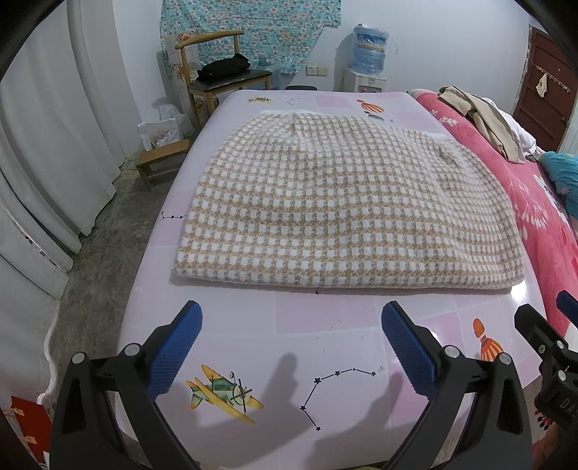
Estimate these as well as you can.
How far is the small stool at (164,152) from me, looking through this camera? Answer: 90 cm.
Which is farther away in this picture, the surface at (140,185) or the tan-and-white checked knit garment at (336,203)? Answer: The surface at (140,185).
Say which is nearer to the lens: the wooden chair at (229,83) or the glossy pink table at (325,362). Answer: The glossy pink table.
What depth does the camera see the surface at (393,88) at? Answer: 136 cm.
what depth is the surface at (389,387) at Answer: 15 cm.
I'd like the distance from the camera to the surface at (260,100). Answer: 47 cm.
